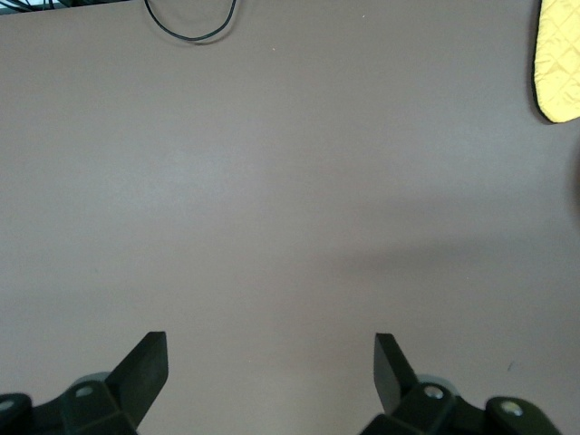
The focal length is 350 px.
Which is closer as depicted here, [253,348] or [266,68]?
[266,68]

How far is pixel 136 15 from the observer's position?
576mm

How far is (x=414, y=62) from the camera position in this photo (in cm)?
57.4

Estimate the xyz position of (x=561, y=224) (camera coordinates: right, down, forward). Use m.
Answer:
(0.457, 0.005, 0.592)

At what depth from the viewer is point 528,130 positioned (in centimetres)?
58.0

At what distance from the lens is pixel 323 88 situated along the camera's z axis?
22.84 inches

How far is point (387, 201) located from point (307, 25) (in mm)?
318

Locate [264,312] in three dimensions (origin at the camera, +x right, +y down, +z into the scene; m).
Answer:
(-0.050, 0.159, 0.616)

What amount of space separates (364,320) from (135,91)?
0.554 m

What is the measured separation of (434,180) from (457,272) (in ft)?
0.535

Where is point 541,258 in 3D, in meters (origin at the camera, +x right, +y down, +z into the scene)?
(0.427, 0.064, 0.598)

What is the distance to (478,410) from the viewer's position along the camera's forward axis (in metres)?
0.106

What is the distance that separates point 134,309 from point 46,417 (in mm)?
570

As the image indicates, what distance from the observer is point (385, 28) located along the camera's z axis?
22.45 inches

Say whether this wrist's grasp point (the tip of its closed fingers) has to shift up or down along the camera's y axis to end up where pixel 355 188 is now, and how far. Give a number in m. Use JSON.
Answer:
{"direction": "up", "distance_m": 0.117}

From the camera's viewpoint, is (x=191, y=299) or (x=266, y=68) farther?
(x=191, y=299)

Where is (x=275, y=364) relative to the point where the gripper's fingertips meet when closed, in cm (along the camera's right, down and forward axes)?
(-2.0, 19.3, 46.0)

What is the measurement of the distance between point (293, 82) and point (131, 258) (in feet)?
1.343

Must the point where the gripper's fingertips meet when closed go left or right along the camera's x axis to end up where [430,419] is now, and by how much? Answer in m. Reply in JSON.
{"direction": "right", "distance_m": 0.047}

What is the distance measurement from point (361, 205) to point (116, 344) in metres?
0.501

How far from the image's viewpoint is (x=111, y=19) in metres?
0.578

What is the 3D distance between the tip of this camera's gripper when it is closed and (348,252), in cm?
45.1

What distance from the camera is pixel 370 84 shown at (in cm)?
57.8

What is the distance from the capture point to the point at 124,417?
8.7 centimetres
